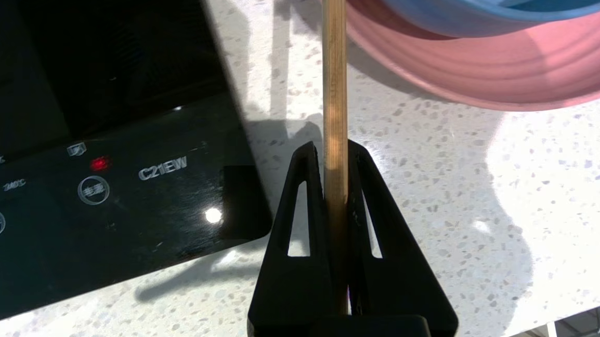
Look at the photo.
Operator: If I'm looking through this camera, how far away is pixel (478, 261)?
a) 6.5 in
b) 9.6 in
Robot: a)
Operator: Depth to pixel (184, 324), please.
a) 12.3 in
b) 6.3 in
Robot: b)
Operator: How far is it from the counter @ (431, 188) over to pixel (173, 191)?
a) 1.8 in
b) 4.6 in
c) 1.1 in
d) 2.9 in
Robot: b)
Operator: What is the depth value of the counter @ (431, 188)?
a) 10.9 in
b) 6.3 in
Robot: b)
Operator: From the camera, how far is pixel (414, 186)?
a) 20.1 in
b) 6.2 in
c) 11.2 in
d) 36.1 in
Robot: b)
Operator: Compute the depth of pixel (198, 212) in camera coordinates.
a) 5.8 in
b) 3.5 in
c) 1.2 in
d) 2.1 in
Robot: a)
